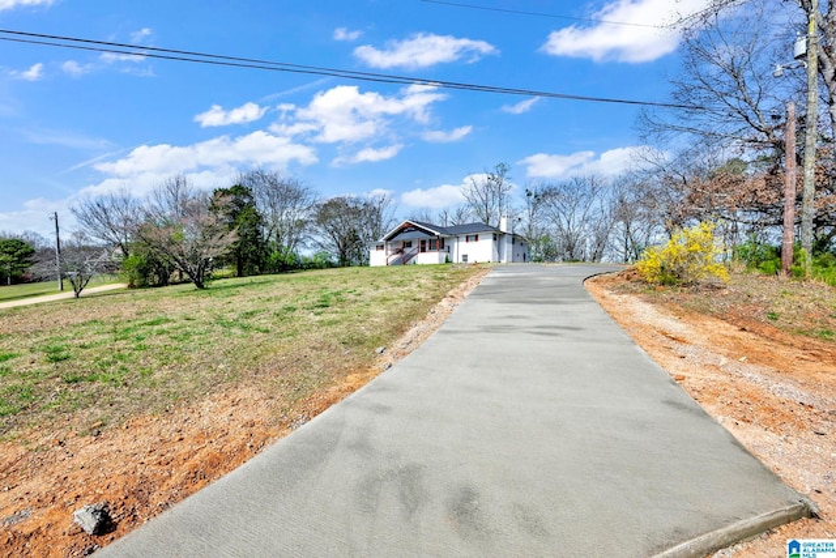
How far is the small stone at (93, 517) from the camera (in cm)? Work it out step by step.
Edge pixels: (73, 519), (112, 519)
Real size ≈ 21.2 cm
Size in pixels = 112 − 73 = 39 px
Focal length ≈ 370 px
Depth = focal length × real size / size in pixels = 370 × 21.2 / 39 = 201.1 cm
